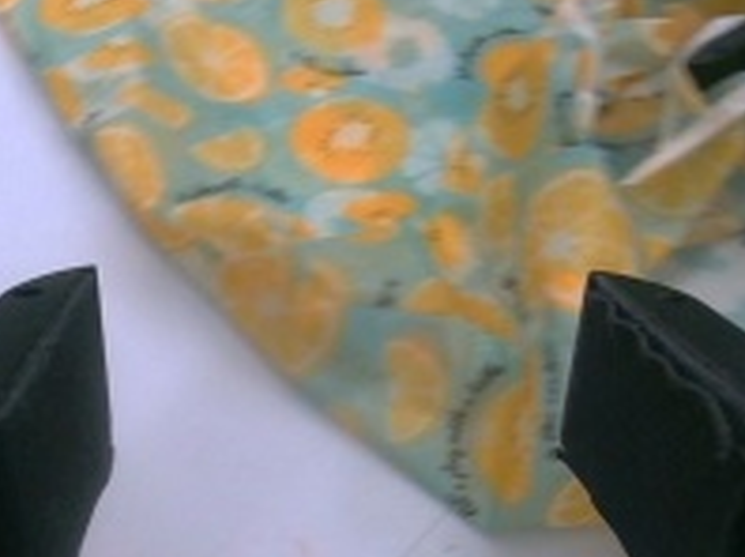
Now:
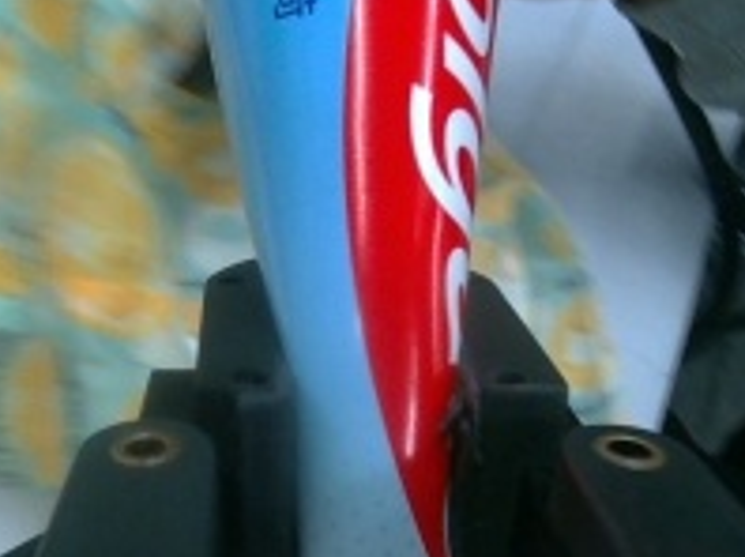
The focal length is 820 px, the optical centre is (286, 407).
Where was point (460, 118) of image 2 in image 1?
moved
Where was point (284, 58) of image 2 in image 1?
moved
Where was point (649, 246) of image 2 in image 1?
out of view
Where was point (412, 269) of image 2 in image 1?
moved
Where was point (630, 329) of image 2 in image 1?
out of view
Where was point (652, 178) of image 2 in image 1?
out of view
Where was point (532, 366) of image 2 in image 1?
on the gripper
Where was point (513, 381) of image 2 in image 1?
on the gripper
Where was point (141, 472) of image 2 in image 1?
on the gripper
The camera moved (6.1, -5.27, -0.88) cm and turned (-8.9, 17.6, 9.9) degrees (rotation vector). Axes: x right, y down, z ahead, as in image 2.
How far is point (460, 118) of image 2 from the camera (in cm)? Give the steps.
Same point in image 1: it moved, so can't triangulate
Depth ≈ 9.9 cm
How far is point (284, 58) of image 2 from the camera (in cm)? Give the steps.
Same point in image 1: it moved, so can't triangulate
Depth ≈ 9.4 cm
